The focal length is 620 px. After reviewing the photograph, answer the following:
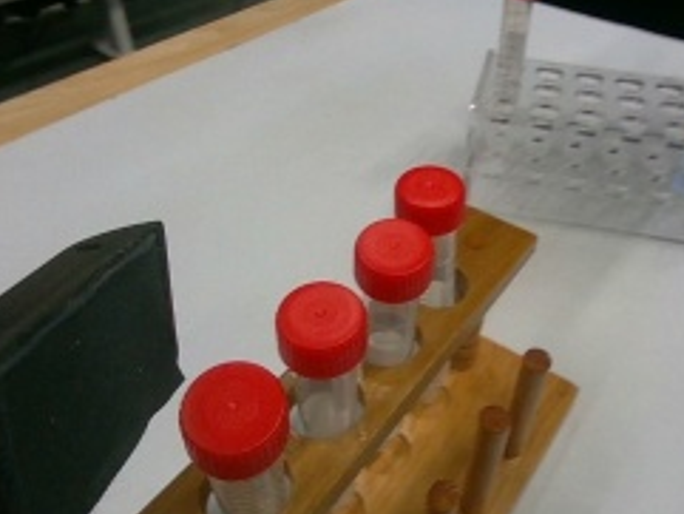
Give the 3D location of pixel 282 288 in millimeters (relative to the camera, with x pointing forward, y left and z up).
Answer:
(334, 30, -16)

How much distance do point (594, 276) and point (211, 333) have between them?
0.674ft

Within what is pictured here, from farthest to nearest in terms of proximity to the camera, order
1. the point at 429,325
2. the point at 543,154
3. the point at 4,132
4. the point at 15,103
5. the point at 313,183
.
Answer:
the point at 15,103
the point at 4,132
the point at 313,183
the point at 543,154
the point at 429,325

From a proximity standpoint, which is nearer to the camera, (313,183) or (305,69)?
(313,183)

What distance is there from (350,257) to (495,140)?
104mm

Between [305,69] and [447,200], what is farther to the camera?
[305,69]

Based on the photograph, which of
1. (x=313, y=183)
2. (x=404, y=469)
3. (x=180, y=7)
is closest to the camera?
(x=404, y=469)

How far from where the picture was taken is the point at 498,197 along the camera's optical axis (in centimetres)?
36.3

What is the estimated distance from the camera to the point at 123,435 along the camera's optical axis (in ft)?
0.268

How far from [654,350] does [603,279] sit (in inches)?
2.01

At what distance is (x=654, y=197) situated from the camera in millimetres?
329

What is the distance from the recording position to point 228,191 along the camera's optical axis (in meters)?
0.399

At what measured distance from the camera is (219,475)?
0.129m

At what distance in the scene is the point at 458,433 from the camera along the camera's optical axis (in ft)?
0.815

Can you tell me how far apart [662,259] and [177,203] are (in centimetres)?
29.3

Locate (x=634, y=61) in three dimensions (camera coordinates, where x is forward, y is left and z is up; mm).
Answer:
(515, -260, 175)

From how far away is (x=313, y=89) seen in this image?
49.7 cm

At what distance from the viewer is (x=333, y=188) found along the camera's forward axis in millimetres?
397

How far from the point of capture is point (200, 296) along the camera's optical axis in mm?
332

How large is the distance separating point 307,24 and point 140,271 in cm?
56.6

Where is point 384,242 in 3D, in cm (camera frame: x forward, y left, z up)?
(16.0, -1.1, 0.4)

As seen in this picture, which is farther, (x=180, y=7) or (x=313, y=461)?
(x=180, y=7)

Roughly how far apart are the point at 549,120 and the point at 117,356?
29.4 cm
